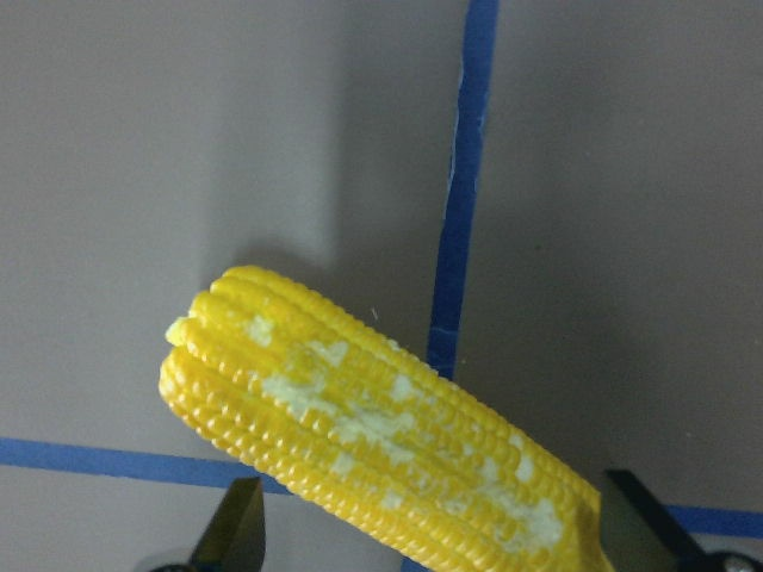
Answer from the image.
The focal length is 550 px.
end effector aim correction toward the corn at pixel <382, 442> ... 1 cm to the left; 2 cm up
